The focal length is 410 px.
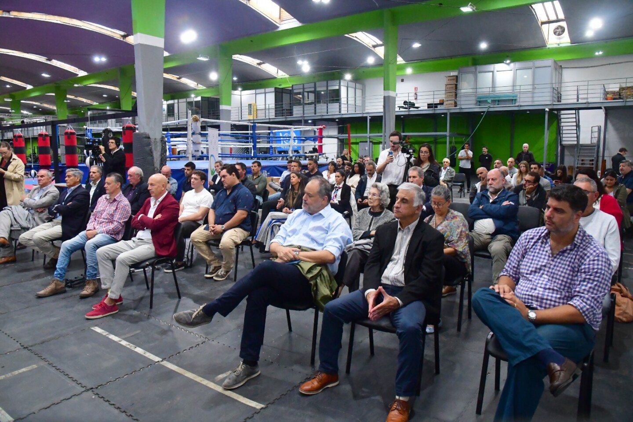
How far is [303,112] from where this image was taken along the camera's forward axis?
1759cm

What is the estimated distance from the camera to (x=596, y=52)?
14.1 metres

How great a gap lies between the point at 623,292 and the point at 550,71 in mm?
13129

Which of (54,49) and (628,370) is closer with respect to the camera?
(628,370)

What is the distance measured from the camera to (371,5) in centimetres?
1173

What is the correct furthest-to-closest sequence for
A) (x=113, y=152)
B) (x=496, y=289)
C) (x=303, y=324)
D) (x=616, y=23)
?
(x=616, y=23), (x=113, y=152), (x=303, y=324), (x=496, y=289)

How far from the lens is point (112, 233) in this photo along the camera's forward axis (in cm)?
397

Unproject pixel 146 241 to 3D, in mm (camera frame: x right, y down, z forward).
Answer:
(-1552, 281, 3764)

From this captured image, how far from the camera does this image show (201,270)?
4.79 m

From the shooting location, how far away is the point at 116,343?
2.98m

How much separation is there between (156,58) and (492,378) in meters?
7.54

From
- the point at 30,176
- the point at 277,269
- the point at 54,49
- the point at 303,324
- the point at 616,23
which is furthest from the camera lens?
the point at 54,49

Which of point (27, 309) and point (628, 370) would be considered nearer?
point (628, 370)

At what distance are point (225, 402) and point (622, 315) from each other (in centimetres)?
301

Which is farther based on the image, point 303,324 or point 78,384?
point 303,324

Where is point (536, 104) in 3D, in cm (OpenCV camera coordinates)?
(705, -340, 1320)

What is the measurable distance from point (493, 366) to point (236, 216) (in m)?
2.74

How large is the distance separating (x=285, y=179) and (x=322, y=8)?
25.7 ft

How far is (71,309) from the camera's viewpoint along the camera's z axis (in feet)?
12.0

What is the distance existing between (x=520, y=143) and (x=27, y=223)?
1599 centimetres

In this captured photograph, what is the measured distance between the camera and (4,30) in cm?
1420

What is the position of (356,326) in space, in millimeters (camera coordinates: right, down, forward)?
(316, 914, 3270)

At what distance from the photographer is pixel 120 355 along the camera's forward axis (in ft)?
9.20
